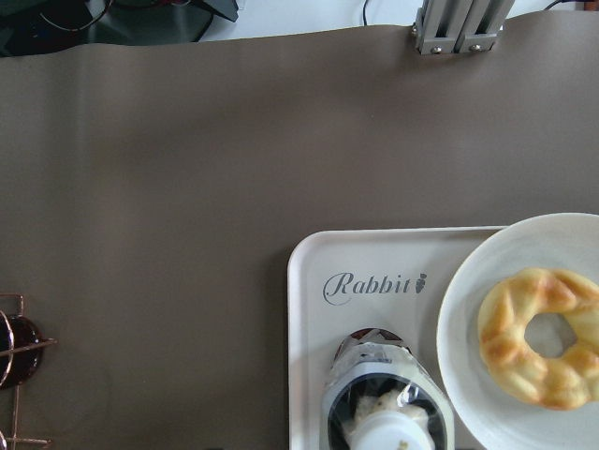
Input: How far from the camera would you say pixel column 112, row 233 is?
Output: The camera is 413 millimeters from pixel column 112, row 233.
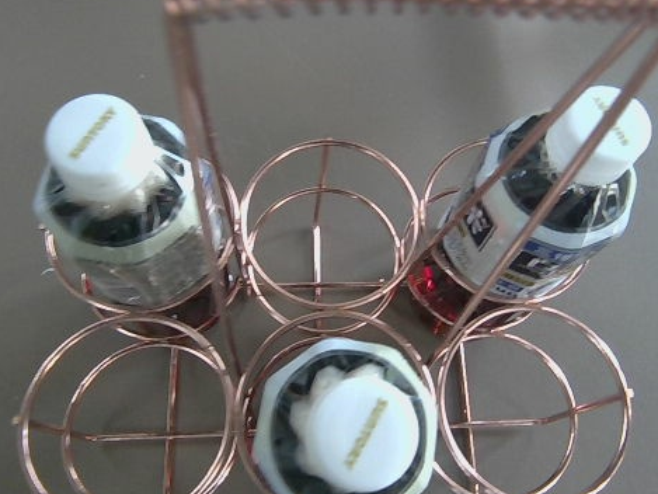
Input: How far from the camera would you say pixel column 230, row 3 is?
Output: The camera is 111 millimeters from pixel column 230, row 3.
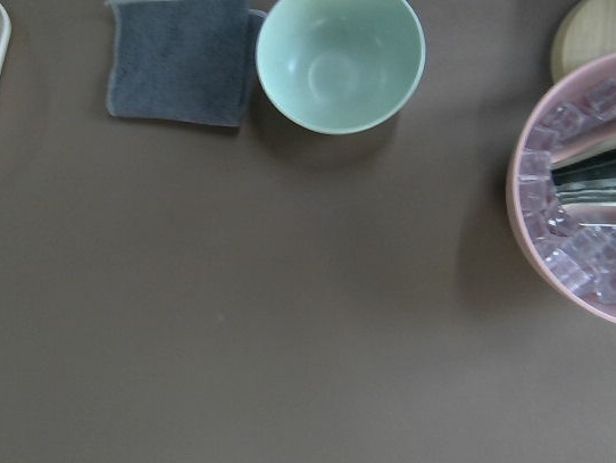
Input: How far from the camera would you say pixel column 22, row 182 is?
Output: The camera is 484 millimeters from pixel column 22, row 182.
